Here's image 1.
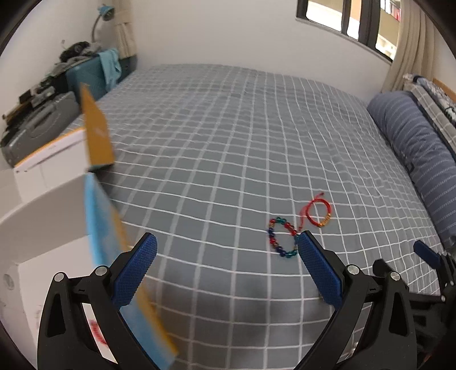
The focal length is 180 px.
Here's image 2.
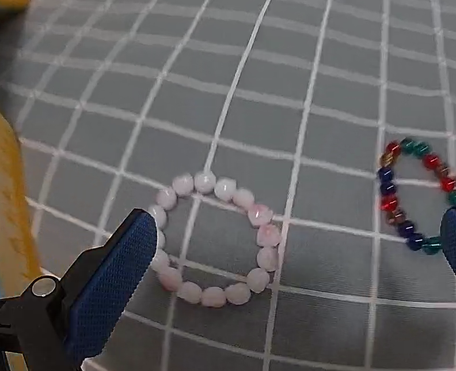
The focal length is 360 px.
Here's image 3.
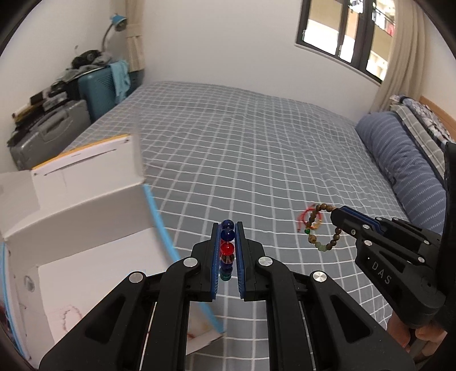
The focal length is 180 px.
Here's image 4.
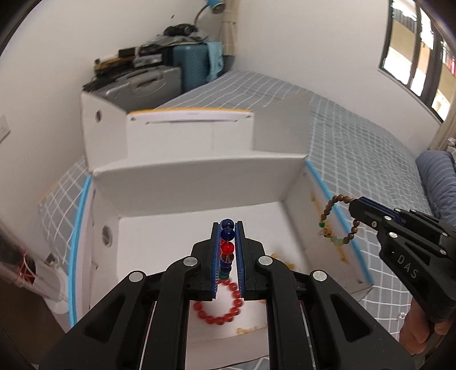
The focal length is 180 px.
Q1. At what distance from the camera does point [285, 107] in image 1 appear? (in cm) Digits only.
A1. 61.9

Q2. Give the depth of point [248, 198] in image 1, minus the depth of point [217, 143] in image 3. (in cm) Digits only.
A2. -28.4

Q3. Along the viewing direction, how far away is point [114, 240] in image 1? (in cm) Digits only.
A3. 17.3

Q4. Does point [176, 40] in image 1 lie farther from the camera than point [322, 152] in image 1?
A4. Yep.

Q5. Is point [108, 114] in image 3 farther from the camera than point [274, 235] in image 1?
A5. Yep.

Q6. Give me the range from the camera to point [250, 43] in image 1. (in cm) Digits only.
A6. 72.1

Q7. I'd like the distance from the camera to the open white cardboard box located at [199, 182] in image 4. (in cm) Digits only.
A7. 25.3

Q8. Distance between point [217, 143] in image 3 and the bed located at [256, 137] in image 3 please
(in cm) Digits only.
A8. 17.0

